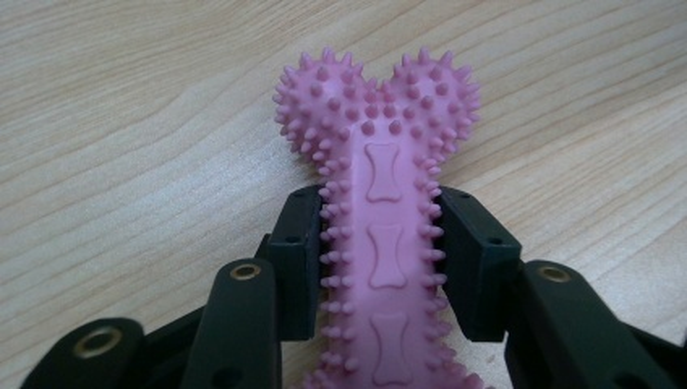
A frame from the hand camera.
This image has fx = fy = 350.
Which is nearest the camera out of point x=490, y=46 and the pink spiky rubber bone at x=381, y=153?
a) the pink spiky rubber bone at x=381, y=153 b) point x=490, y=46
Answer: a
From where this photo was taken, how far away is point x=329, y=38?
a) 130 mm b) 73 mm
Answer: a
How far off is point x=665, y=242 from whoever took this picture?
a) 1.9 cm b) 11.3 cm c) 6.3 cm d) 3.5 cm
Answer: b
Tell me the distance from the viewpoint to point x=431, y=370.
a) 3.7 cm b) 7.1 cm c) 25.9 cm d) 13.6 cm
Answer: b
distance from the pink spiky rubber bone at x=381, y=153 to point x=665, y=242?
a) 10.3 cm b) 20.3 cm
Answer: a
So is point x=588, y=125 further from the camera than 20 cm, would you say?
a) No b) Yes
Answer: a
